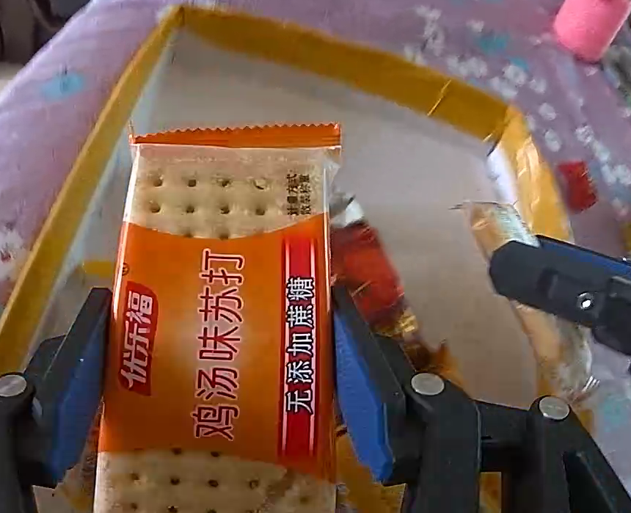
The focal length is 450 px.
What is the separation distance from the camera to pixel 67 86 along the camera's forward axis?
0.200 metres

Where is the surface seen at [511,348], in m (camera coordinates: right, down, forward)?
(0.103, 0.051, 0.219)

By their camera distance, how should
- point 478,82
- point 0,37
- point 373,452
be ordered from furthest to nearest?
point 0,37
point 478,82
point 373,452

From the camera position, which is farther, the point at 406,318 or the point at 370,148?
the point at 370,148

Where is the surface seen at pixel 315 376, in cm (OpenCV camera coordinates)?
(0.1, 2.8, 10.4)

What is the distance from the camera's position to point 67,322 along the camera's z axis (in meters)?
0.146

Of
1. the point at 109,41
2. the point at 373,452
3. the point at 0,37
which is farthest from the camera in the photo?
the point at 0,37

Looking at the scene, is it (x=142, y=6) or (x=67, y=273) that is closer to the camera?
(x=67, y=273)

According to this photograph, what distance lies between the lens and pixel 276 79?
0.799 ft

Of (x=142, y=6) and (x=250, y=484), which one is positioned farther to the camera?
(x=142, y=6)

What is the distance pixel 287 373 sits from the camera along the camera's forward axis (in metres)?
0.102

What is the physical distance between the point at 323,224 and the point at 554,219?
0.549 ft

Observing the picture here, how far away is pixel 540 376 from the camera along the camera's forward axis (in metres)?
0.212

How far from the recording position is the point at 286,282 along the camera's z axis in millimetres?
110

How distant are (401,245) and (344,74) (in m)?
0.104

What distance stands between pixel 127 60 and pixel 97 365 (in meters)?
0.194

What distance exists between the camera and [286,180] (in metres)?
0.121

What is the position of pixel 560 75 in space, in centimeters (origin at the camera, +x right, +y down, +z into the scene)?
(25.4, -16.2, 37.9)

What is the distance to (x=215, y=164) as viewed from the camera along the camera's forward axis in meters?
0.118

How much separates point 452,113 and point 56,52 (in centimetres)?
24.5

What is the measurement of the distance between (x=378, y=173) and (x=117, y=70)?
0.155 meters

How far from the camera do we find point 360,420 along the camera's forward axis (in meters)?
0.088

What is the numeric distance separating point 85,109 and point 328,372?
0.179 metres
